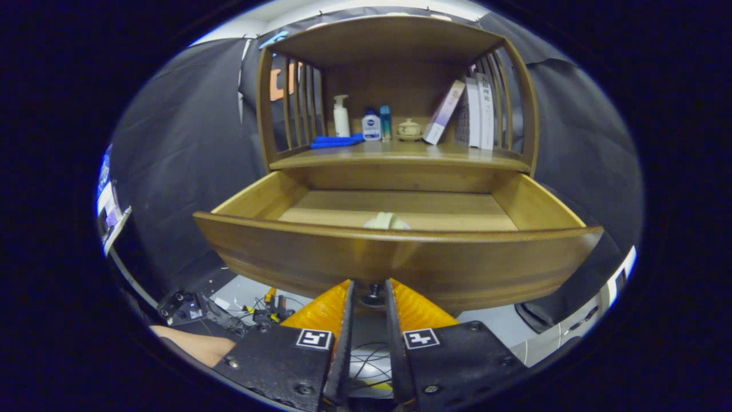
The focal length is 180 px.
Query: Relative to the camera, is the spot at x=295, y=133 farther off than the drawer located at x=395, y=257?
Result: yes
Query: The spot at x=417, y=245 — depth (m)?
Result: 0.117 m
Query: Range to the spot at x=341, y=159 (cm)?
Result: 31.1 cm
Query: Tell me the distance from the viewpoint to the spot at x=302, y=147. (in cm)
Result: 46.9 cm
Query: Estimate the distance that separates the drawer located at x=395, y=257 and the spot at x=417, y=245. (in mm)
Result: 20 mm
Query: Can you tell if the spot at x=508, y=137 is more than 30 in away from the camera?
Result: no
